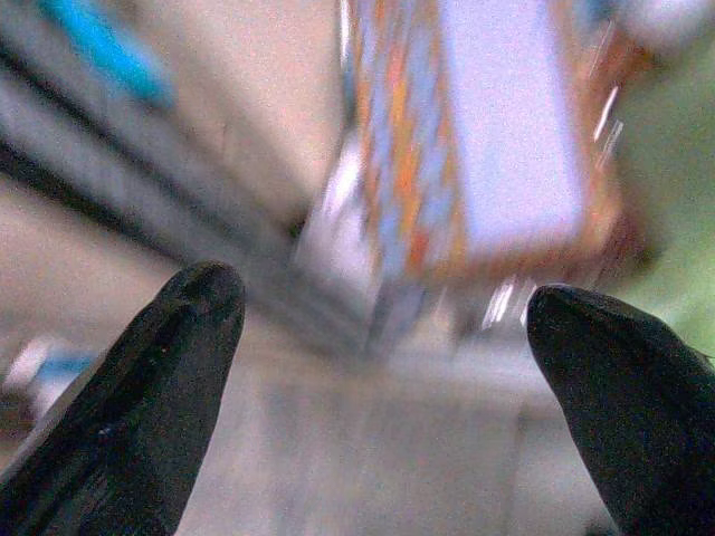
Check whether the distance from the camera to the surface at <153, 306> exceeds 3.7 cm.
Yes.
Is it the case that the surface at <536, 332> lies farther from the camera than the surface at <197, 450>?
Yes.
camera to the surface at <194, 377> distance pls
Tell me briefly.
7.5 cm from the camera.
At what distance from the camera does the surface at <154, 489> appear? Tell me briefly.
Around 6.5 cm.
